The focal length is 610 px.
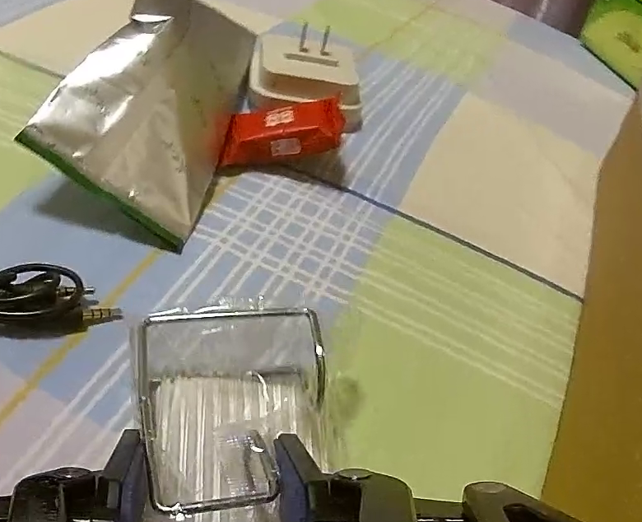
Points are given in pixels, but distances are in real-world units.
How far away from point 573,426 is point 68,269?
0.19 meters

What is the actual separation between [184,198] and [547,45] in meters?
0.47

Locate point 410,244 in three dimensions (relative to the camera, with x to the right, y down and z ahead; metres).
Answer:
(0.041, -0.008, 0.283)

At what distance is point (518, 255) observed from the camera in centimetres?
29.9

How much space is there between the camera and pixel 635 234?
233 mm

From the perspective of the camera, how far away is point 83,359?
0.19 metres

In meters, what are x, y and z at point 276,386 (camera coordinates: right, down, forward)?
(-0.011, 0.031, 0.152)

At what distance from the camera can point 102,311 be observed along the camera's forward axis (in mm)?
211

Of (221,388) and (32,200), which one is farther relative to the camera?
(32,200)

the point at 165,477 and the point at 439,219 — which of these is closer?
the point at 165,477

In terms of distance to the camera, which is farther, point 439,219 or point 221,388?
point 439,219

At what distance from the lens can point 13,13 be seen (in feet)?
1.25

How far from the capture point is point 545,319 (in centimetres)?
27.0

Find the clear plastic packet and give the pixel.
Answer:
[229, 390]

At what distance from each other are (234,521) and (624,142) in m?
0.31

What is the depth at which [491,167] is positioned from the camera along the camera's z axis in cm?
35.3

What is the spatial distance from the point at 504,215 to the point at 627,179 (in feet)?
0.23

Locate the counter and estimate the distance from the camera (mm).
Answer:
(443,341), 244 mm

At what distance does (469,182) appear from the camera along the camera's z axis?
1.098 ft
